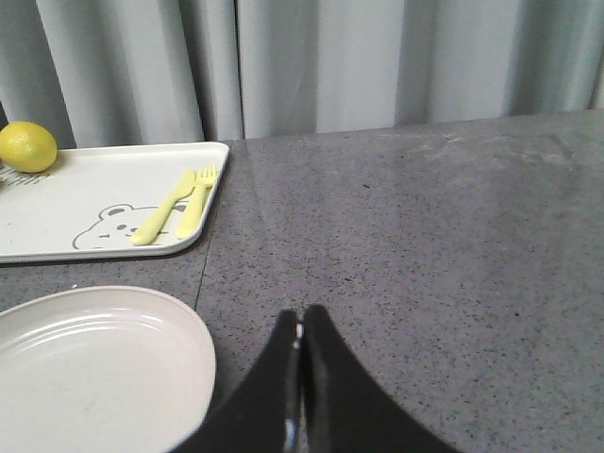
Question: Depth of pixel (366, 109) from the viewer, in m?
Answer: 0.720

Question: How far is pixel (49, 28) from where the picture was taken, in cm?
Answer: 62.0

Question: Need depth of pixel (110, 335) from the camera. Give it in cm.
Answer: 34.3

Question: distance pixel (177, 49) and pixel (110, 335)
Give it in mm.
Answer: 437

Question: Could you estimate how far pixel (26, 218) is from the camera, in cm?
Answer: 51.2

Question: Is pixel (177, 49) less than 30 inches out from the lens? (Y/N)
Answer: Y

